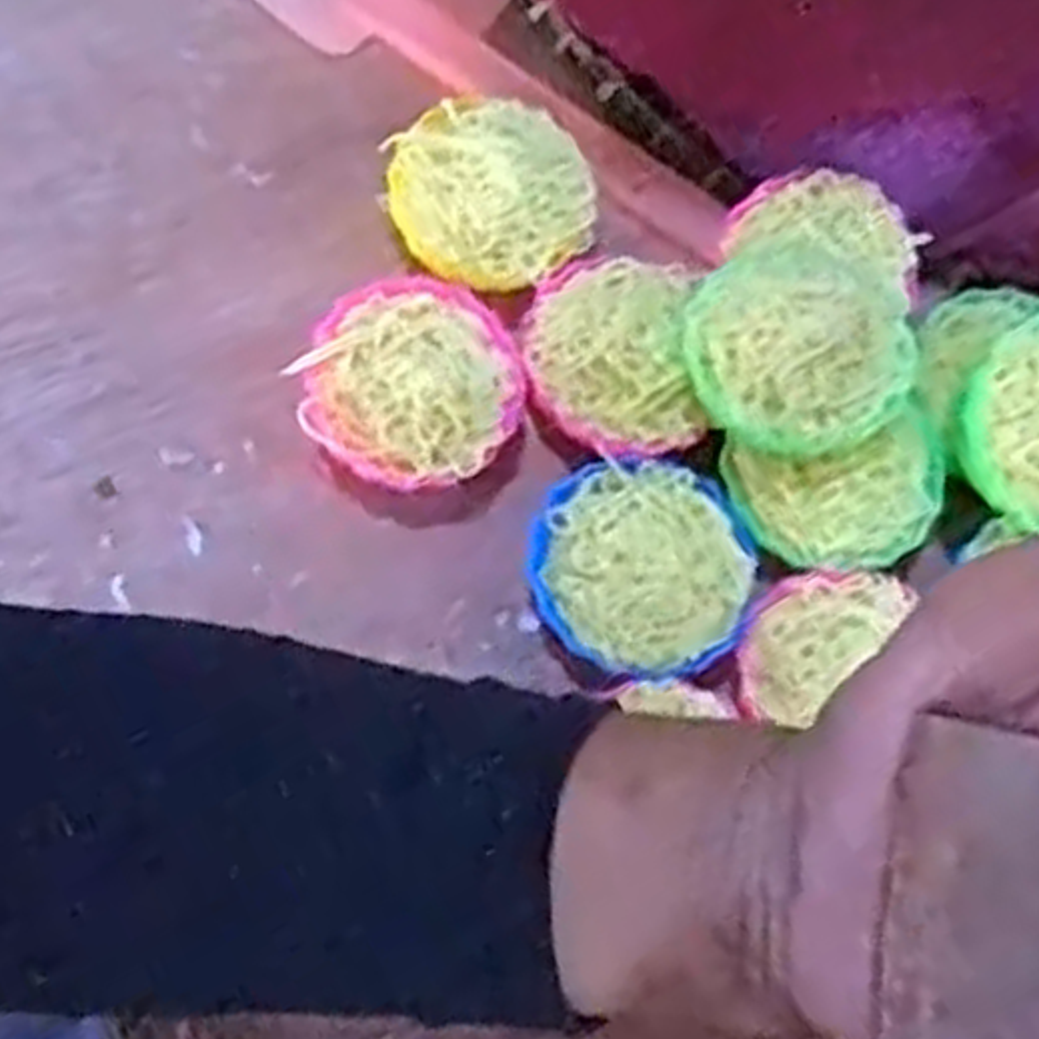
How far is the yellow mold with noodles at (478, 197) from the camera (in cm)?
45.8
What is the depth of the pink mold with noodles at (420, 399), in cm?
43.2
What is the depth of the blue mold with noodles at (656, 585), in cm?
42.2
